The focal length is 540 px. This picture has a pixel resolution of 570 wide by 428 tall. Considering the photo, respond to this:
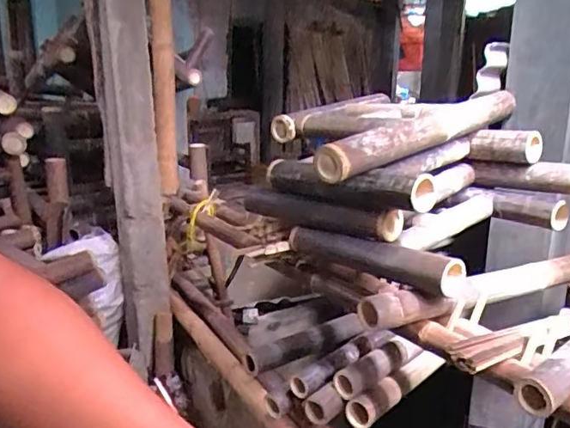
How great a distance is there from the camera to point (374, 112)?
1.59 m

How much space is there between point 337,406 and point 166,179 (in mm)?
1347

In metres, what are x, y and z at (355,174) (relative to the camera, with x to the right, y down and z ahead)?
(0.156, -0.086, 1.193)

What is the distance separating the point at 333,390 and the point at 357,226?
456 millimetres

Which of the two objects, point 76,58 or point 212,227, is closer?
point 212,227

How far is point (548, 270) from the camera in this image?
4.570ft

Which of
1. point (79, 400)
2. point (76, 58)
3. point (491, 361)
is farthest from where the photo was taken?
point (76, 58)

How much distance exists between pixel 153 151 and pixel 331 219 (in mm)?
948

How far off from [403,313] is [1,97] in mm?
1803

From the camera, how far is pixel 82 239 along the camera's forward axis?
217.6 cm

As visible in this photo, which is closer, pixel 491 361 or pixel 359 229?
pixel 491 361

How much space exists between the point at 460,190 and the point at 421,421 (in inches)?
42.10

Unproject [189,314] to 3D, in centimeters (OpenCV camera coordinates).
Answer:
(-38.0, 40.0, 220.6)

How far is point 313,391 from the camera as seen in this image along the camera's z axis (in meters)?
1.43

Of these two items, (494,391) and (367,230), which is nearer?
(367,230)

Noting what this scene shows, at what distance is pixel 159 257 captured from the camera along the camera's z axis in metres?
2.18

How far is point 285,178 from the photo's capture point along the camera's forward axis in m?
1.40

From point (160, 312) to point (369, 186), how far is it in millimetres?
1324

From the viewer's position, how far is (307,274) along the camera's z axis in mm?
1514

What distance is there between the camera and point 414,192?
112.7 cm

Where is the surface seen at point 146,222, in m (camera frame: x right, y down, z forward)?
(-0.516, 0.030, 2.073)

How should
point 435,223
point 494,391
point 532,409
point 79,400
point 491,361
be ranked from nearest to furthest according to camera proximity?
point 79,400, point 532,409, point 491,361, point 435,223, point 494,391

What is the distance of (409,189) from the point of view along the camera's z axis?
112.0 centimetres
